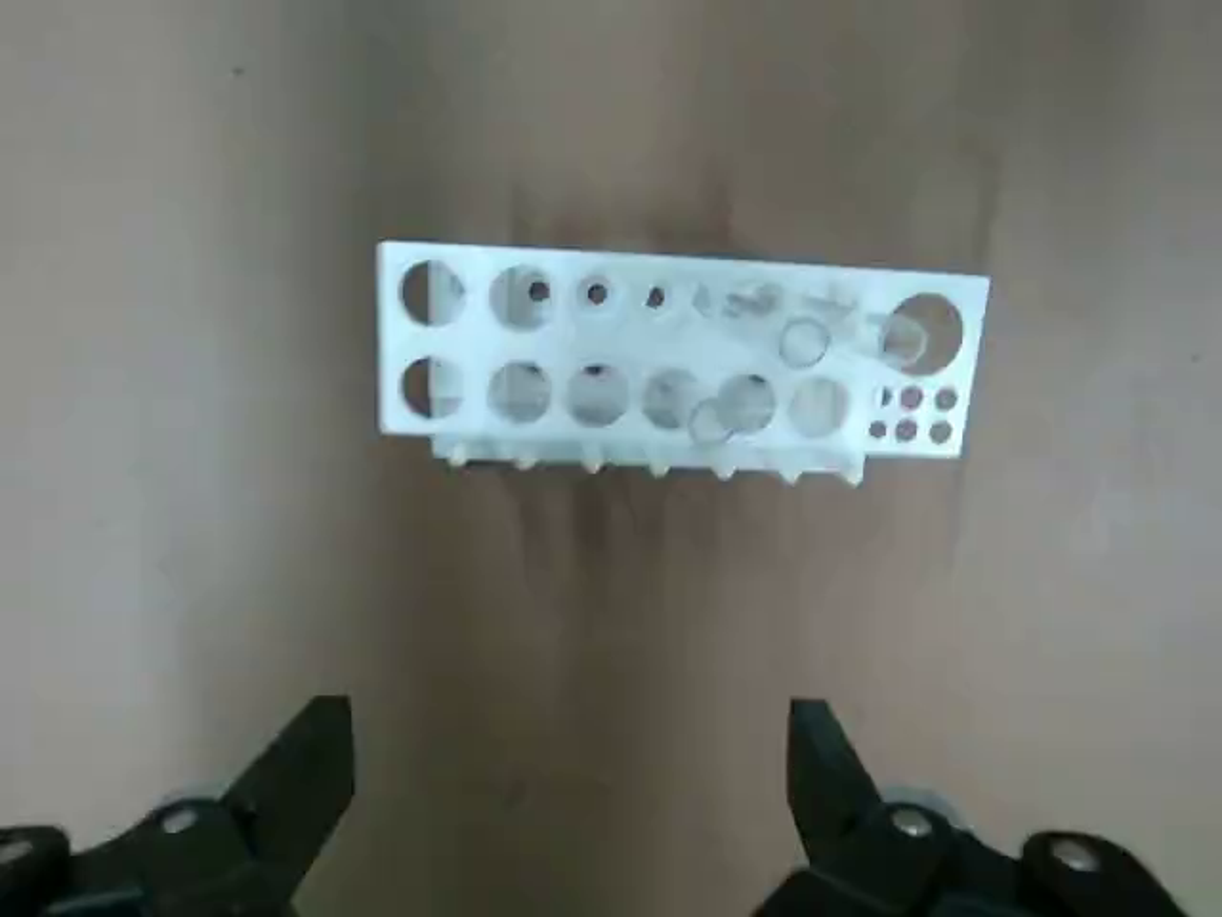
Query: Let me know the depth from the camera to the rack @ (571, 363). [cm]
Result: Approx. 27.1 centimeters
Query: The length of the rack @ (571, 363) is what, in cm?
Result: Approx. 22.3 centimeters
